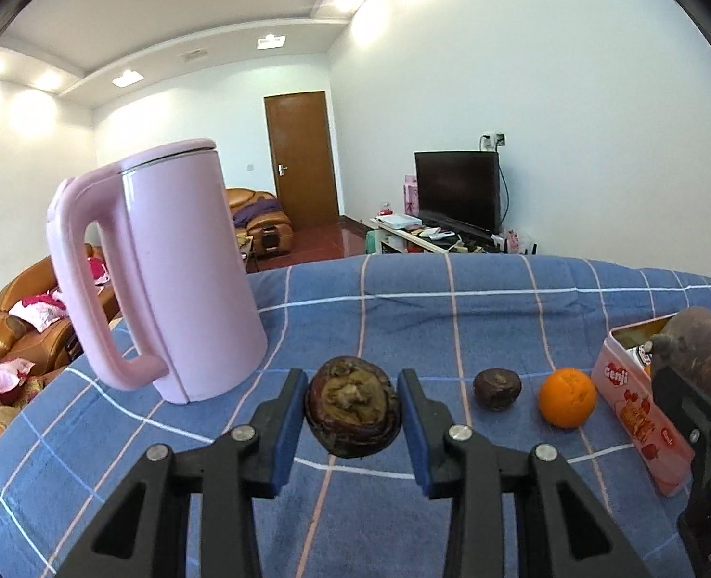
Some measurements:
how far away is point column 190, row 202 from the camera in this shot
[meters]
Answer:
0.19 m from the camera.
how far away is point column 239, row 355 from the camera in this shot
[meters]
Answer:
0.25 m from the camera.
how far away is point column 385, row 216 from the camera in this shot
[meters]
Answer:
2.26 m from the camera.
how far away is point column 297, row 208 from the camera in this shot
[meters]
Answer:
4.10 m from the camera.
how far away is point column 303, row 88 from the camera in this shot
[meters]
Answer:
3.51 m from the camera.
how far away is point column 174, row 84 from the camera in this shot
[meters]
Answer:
2.83 m from the camera.
